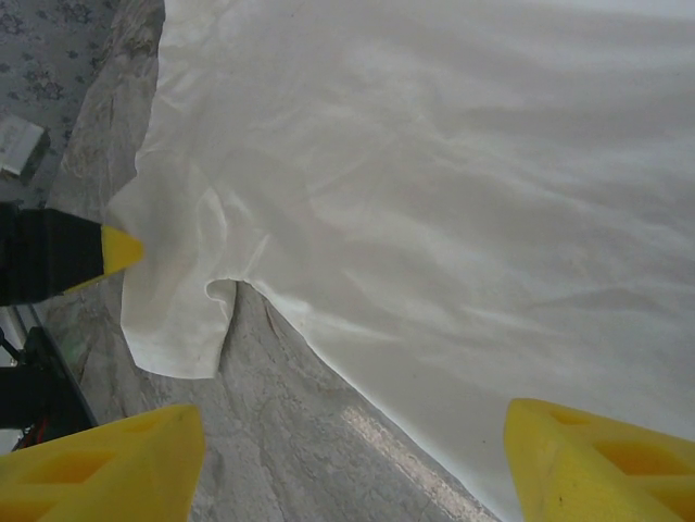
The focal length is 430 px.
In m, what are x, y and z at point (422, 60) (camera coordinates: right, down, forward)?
(0.041, -0.110, 0.232)

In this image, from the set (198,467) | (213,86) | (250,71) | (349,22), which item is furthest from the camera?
(213,86)

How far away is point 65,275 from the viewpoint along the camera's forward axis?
28.0 centimetres

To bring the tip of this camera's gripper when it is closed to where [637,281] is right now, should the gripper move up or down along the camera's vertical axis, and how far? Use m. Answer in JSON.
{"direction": "up", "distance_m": 0.028}

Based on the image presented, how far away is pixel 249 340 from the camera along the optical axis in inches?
10.85

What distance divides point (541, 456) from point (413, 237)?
145 mm

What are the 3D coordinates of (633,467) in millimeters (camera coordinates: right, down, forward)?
(49, 35, 72)

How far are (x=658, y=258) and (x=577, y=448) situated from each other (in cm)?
11.6

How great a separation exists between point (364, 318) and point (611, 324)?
11.1cm

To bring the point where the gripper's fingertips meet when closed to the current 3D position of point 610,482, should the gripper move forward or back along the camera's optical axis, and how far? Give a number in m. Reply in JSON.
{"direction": "back", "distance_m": 0.034}

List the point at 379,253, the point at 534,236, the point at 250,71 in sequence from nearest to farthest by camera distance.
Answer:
1. the point at 534,236
2. the point at 379,253
3. the point at 250,71

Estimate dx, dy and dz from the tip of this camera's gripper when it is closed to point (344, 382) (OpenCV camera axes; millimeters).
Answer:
(-3, 28, 131)

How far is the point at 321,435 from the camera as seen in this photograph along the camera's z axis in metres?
0.226

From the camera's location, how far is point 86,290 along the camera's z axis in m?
0.448

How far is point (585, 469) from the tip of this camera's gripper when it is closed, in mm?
46

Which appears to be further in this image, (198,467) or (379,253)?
(379,253)

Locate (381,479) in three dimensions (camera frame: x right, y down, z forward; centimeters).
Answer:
(1.6, 10.3, 20.0)

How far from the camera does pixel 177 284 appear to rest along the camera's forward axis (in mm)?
338

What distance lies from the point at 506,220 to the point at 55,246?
27.9 cm

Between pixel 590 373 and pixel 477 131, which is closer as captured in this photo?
pixel 590 373

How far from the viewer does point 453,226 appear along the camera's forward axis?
202 mm

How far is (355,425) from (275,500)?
0.072 m

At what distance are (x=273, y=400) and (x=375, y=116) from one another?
6.99 inches

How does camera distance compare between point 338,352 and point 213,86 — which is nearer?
point 338,352

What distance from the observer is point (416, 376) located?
0.651 ft

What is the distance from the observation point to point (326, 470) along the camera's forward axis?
22.0 cm

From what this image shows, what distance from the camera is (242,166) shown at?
1.031 feet
